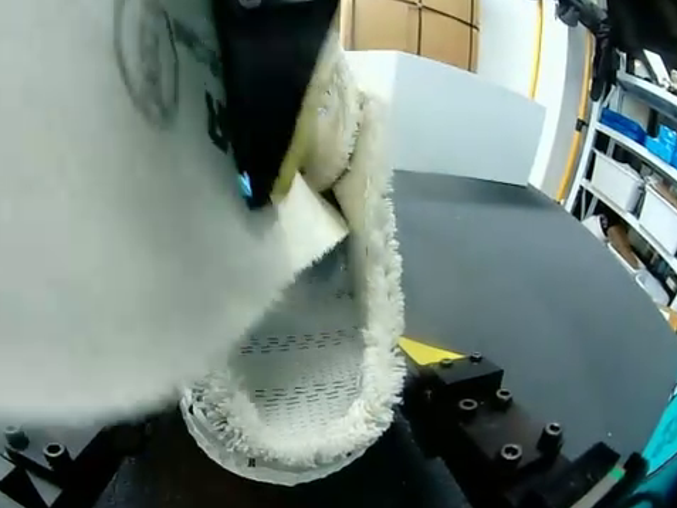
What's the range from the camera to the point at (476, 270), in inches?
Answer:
It's about 7.9 inches away.
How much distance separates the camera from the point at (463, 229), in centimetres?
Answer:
25.1 centimetres or so.
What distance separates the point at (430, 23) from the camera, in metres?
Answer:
Estimated at 1.100 metres.
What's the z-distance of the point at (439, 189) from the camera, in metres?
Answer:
Somewhere near 0.323 metres.
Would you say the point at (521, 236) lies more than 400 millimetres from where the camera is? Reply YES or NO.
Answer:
NO
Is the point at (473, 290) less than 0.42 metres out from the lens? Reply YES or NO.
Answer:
YES
